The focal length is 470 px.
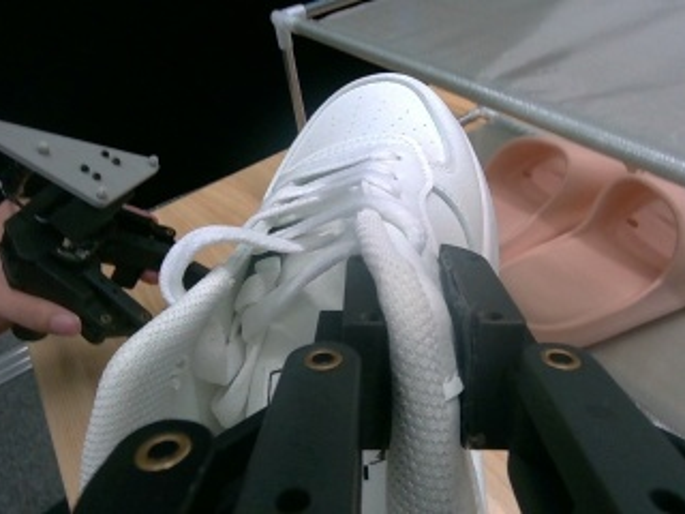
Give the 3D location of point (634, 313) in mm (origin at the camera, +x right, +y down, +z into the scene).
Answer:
(211, 41, 320)

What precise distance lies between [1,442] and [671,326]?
1.34 meters

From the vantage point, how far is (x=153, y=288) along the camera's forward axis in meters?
0.45

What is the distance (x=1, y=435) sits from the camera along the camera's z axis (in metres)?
1.13

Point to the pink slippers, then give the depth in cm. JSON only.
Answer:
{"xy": [617, 234], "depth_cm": 37.8}

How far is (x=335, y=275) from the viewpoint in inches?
4.89

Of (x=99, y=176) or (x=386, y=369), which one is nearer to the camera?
(x=386, y=369)

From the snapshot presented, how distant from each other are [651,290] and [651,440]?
32.2cm

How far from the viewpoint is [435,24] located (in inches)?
13.47

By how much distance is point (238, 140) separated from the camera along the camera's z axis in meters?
1.16

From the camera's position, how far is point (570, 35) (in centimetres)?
30.4

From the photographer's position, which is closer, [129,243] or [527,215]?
[129,243]

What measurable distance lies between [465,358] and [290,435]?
34 millimetres

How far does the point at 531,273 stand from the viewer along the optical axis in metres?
0.35

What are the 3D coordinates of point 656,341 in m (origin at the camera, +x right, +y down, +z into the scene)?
(0.232, 0.063, 0.327)

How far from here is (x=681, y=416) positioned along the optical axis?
0.29 m

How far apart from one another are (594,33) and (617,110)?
11.0cm

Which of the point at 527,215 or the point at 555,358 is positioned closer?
the point at 555,358
